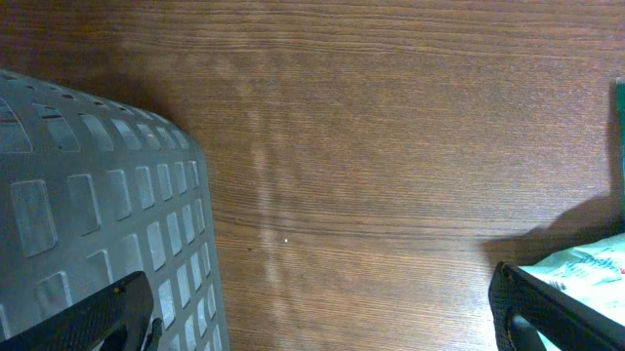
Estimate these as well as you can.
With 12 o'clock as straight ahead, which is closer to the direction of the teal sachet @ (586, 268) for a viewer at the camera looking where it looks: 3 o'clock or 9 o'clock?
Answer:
3 o'clock
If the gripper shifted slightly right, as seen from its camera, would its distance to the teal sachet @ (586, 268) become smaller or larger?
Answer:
smaller
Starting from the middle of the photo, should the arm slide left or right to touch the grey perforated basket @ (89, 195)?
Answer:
left
